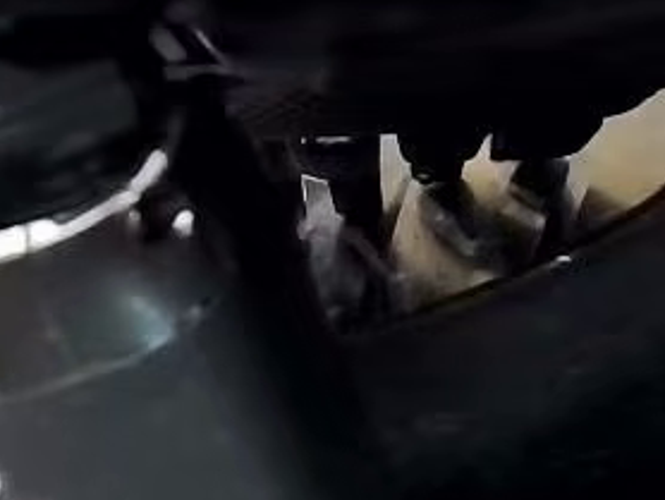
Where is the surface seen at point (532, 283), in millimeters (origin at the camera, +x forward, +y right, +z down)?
(98, 27, 5)

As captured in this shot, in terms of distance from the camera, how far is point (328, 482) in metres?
0.07

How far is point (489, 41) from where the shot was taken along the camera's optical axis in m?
0.07

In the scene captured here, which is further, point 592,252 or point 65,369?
point 592,252

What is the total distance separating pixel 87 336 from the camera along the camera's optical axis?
0.211 ft

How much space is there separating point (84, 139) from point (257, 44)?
0.02 metres

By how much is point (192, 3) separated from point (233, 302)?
0.083 feet

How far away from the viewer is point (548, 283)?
0.321 ft

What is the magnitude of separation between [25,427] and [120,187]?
2.5 centimetres

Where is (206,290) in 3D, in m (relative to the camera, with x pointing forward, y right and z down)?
(0.065, -0.011, 0.004)

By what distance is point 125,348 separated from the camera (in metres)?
0.07

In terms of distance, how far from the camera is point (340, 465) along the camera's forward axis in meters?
0.07

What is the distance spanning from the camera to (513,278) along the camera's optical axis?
0.322 feet

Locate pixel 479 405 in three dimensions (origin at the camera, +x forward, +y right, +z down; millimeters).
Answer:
(103, 21, 23)

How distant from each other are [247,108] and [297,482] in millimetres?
40

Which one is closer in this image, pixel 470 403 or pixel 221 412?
pixel 221 412

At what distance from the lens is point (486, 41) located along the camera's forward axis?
0.07 meters

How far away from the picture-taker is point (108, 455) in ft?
0.22

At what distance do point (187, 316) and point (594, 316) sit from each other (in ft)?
0.20

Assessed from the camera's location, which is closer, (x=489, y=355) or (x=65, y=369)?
(x=65, y=369)

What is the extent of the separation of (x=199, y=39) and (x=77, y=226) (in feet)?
0.06
